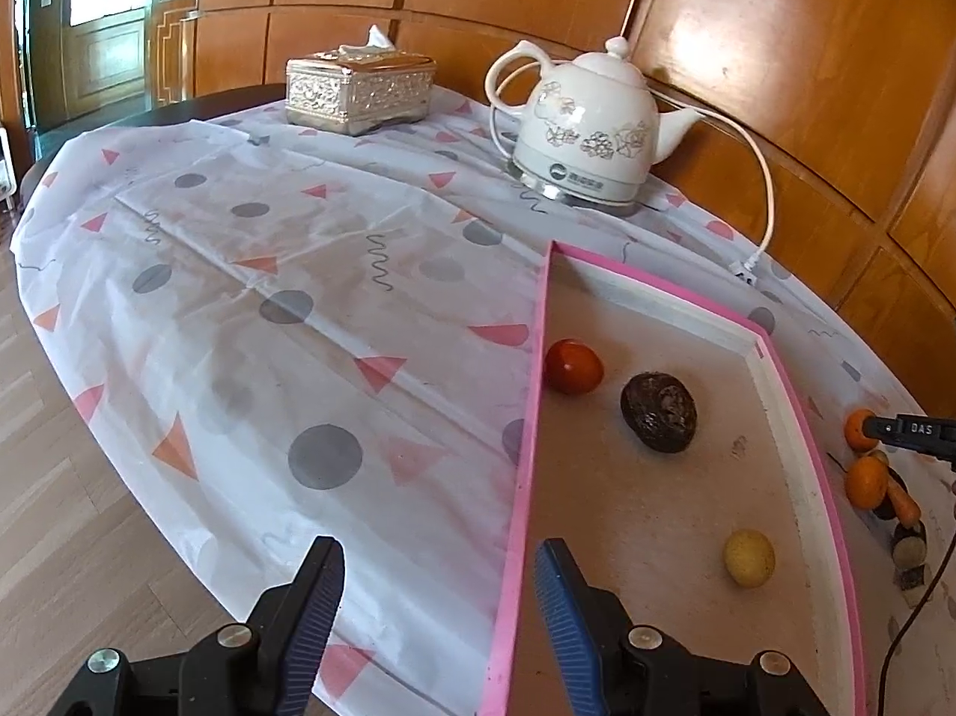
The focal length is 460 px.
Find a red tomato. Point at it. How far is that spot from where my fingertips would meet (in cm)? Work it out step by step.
Where the fingertips would meet: at (437, 546), depth ~ 13.1 cm
Red tomato: at (574, 367), depth ~ 22.1 cm
Ahead = object depth - fingertip depth = 22.1 - 13.1 = 9.0 cm
Right of the fingertips ~ 6.8 cm
Down from the fingertips ~ -6.4 cm
Total distance = sqrt(ahead**2 + right**2 + down**2) = sqrt(9.0**2 + 6.8**2 + (-6.4)**2) = 13.0 cm
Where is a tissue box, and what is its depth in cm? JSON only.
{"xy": [359, 90], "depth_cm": 42.2}
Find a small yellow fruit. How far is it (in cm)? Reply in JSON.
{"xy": [750, 558], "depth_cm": 16.7}
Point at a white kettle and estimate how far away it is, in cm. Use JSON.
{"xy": [591, 123], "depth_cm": 35.6}
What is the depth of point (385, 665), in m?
0.16
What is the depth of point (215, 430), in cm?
19.4
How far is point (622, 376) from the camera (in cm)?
25.5
